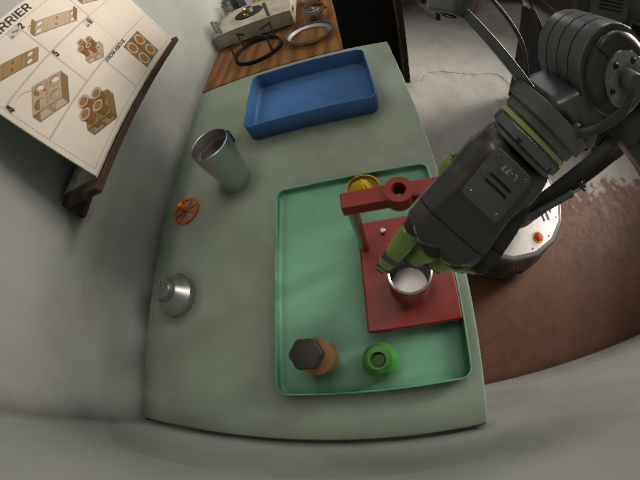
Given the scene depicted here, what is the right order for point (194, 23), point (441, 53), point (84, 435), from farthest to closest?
point (441, 53), point (194, 23), point (84, 435)

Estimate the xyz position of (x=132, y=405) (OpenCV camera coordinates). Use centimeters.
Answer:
(-35.6, 31.4, 44.3)

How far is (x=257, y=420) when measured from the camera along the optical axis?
0.41 m

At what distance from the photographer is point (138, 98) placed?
44.5cm

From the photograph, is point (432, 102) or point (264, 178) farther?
point (432, 102)

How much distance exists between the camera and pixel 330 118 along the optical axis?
2.026ft

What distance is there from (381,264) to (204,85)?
0.94 meters

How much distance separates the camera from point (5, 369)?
22.7 centimetres

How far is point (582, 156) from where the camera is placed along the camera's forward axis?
1.21 meters

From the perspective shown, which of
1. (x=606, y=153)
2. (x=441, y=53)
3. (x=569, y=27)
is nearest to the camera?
(x=569, y=27)

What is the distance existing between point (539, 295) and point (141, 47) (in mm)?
1546

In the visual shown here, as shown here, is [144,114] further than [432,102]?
No

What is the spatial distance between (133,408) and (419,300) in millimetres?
548

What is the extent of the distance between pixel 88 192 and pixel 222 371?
35.7cm

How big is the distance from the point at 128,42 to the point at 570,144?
27.05 inches

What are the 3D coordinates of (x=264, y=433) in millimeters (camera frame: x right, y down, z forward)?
(-85, 297, 399)

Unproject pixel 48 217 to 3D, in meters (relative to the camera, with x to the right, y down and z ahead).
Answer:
(-0.434, -0.036, 0.350)

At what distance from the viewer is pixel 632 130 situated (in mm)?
120

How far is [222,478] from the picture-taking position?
0.685 ft

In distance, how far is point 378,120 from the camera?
599 mm

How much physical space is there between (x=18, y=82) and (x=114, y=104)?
0.18 m

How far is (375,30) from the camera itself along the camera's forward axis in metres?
1.44

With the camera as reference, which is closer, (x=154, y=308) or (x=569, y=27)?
(x=569, y=27)
